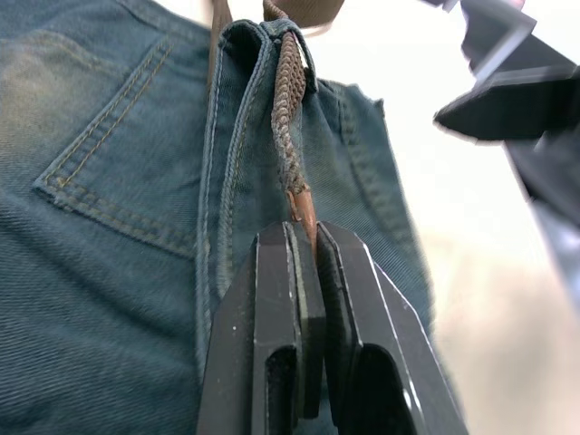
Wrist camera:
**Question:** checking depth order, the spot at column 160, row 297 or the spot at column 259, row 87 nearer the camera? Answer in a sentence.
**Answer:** It looks like the spot at column 160, row 297 is nearer.

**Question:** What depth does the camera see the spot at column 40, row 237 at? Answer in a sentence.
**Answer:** It's roughly 0.106 m from the lens.

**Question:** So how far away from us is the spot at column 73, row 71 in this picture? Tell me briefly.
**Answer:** Somewhere near 0.159 m.

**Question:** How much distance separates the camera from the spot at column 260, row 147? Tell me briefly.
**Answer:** Approximately 0.141 m.

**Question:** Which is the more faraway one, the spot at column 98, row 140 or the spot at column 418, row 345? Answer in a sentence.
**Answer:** That would be the spot at column 98, row 140.

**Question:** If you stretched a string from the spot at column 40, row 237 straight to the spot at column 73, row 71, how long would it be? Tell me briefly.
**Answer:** approx 0.093 m

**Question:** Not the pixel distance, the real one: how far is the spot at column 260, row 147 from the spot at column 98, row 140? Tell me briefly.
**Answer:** About 0.065 m apart.

